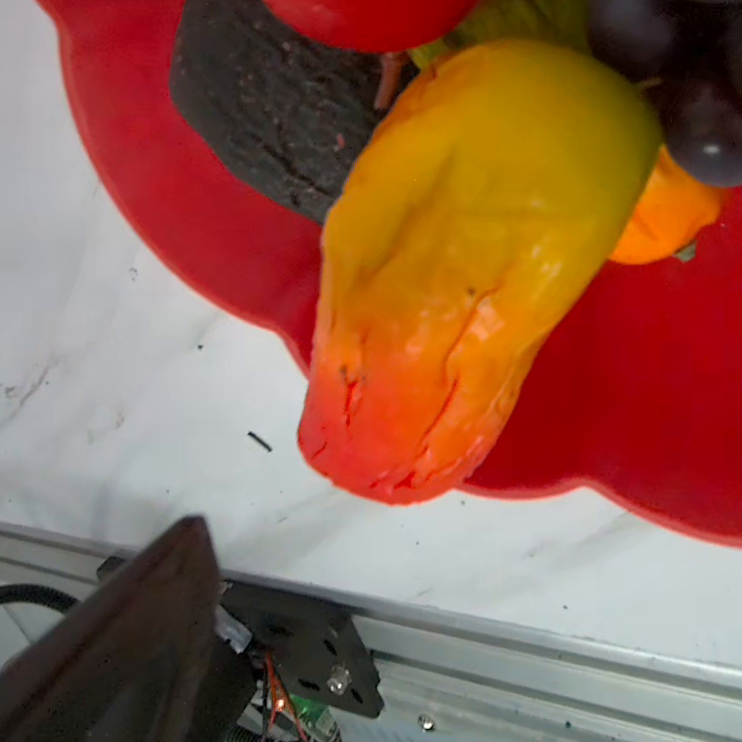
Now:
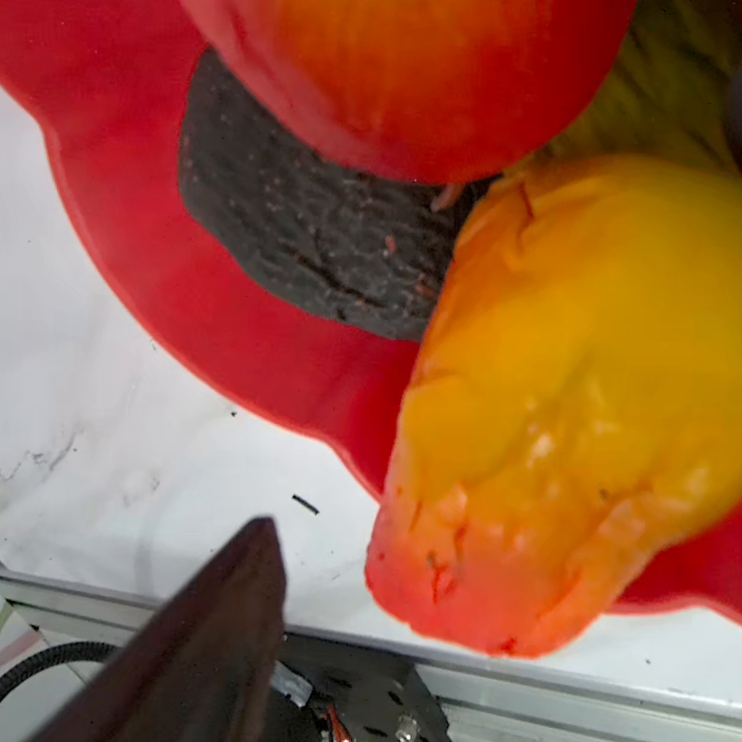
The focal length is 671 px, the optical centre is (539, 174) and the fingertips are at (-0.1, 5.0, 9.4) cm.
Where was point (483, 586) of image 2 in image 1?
[383, 394]
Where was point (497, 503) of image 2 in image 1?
[390, 294]
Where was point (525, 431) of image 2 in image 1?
[410, 222]
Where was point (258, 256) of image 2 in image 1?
[228, 141]
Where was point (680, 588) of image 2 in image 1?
[570, 471]
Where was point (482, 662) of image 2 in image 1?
[414, 609]
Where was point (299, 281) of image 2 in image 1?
[262, 166]
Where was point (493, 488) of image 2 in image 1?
[387, 277]
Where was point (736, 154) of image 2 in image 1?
[591, 43]
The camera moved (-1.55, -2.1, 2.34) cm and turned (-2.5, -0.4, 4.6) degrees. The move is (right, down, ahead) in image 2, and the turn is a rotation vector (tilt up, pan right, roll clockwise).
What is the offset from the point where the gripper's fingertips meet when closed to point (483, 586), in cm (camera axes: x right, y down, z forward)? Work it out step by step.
In image 1: (383, 394)
Lens distortion: small
Corrected for the turn = (383, 394) rotated by (2.5, 0.4, -4.6) degrees = (407, 373)
Shift in y = 373 - 586 = -213 px
Pixels from centre = 373 - 174 = 199 px
Depth = (focal length * move down - pixels from centre * move ahead) / shift = (671 * (-2.1) - 199 * 2.34) / (-213) = (-1409.1 - 465.66) / (-213) = -1874.76 / (-213) = 8.8 cm
Right of the camera: about -0.7 cm
Down from the camera: about 5.1 cm
From the fingertips = (right, down, depth) - fingertips = (-0.7, 5.1, 8.8) - (-0.1, 5.0, 9.4) = (-0.6, 0.1, -0.6) cm
Between the fingers? yes
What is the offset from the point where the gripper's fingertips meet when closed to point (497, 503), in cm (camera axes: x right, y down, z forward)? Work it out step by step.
In image 1: (390, 294)
Lens distortion: small
Corrected for the turn = (390, 294) rotated by (2.5, 0.4, -4.6) degrees = (405, 275)
Shift in y = 275 - 503 = -228 px
Pixels from centre = 275 - 174 = 101 px
Depth = (focal length * move down - pixels from centre * move ahead) / shift = (671 * (-2.1) - 101 * 2.34) / (-228) = (-1409.1 - 236.34) / (-228) = -1645.44 / (-228) = 7.2 cm
Right of the camera: about -0.5 cm
Down from the camera: about 3.3 cm
From the fingertips = (right, down, depth) - fingertips = (-0.5, 3.3, 7.2) - (-0.1, 5.0, 9.4) = (-0.4, -1.7, -2.2) cm
Between the fingers? no
